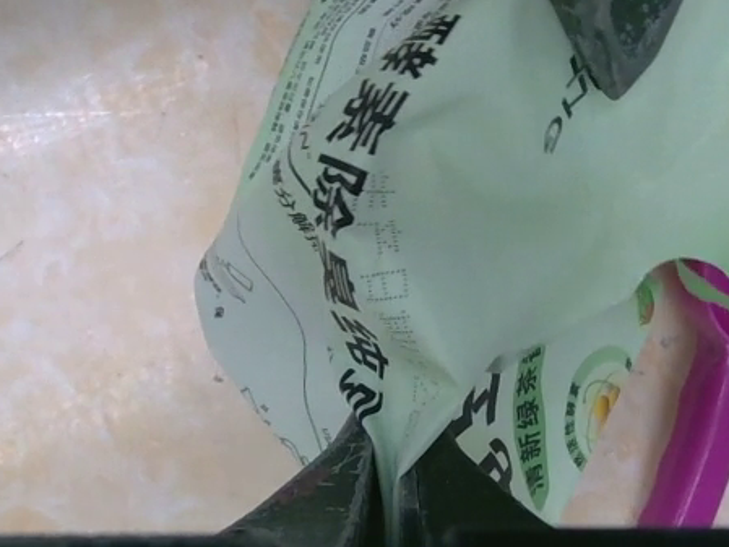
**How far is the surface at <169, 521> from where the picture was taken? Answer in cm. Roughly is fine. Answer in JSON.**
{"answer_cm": 29}

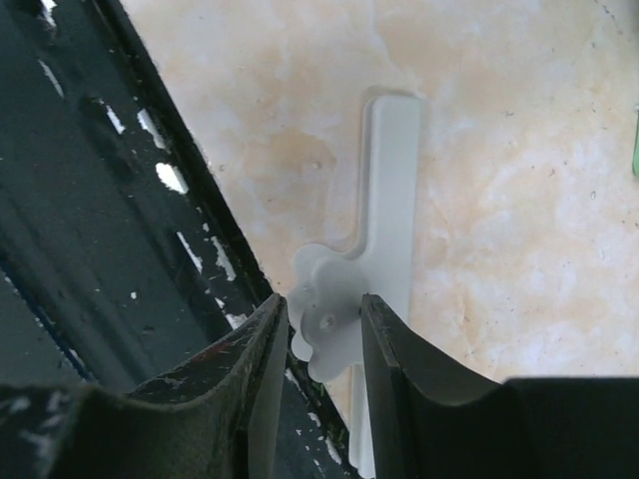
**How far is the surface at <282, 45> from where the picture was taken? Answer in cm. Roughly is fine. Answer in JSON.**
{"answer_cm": 14}

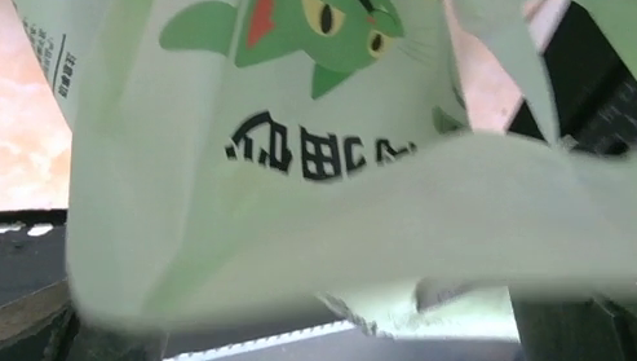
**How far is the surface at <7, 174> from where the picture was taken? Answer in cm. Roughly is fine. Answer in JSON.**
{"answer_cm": 29}

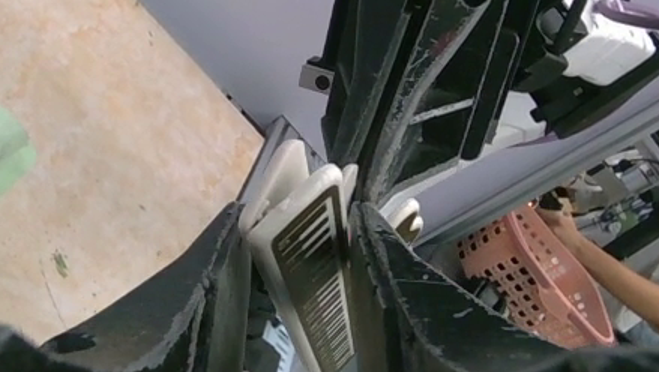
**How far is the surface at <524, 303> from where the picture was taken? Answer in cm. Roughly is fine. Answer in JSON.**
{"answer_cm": 101}

